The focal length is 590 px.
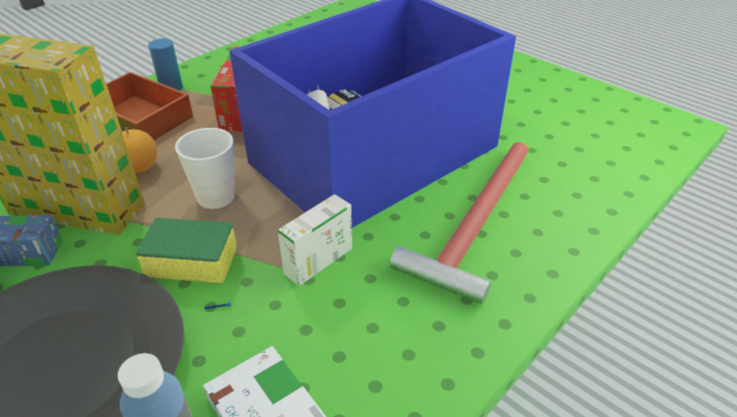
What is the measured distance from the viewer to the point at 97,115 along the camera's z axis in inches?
25.50

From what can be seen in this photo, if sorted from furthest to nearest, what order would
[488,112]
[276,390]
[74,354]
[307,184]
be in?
[488,112]
[307,184]
[74,354]
[276,390]

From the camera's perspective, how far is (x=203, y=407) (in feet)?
1.800

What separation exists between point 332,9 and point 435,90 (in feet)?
2.075

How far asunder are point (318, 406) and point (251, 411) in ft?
0.207

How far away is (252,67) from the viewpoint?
2.279 ft

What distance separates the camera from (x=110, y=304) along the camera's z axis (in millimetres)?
634

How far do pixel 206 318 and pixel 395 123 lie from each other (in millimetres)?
300

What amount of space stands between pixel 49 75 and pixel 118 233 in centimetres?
21.0

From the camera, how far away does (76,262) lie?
69.0cm

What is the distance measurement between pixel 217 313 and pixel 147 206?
214mm

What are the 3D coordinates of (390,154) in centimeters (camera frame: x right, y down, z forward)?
(2.7, -6.5, 70.9)

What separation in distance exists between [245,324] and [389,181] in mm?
247

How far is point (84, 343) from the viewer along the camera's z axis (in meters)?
0.599

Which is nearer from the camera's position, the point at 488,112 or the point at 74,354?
the point at 74,354

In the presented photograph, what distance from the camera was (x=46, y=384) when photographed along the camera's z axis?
56.3cm

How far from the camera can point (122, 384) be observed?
43.3cm

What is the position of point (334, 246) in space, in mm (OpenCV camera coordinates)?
(-39, 43, 676)

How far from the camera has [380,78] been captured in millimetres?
911

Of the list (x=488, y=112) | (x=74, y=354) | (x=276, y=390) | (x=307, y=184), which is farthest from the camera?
(x=488, y=112)

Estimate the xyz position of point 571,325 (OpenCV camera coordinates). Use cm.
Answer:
(53.0, 30.3, 154.1)

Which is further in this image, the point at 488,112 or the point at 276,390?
the point at 488,112
